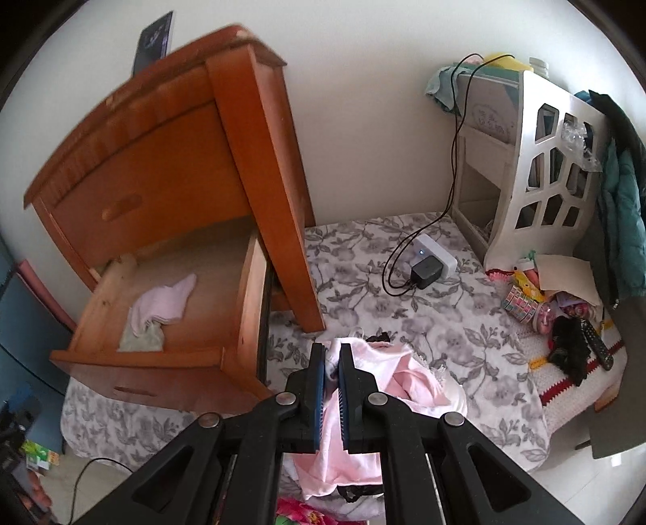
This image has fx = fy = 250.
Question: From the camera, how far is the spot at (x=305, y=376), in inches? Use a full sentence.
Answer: In this image, the depth of the spot at (x=305, y=376) is roughly 3.8 in.

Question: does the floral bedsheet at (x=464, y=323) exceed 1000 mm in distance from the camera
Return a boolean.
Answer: False

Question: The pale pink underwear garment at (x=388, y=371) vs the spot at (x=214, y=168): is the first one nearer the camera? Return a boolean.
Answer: True

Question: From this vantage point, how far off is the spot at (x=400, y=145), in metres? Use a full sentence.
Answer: The spot at (x=400, y=145) is at a depth of 0.558 m.

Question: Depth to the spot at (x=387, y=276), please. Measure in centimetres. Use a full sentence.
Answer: Seen from the camera, the spot at (x=387, y=276) lies at a depth of 54.4 cm.

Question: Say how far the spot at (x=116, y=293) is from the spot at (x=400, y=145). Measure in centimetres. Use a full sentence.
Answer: Measured point to point, the spot at (x=116, y=293) and the spot at (x=400, y=145) are 75.6 cm apart.

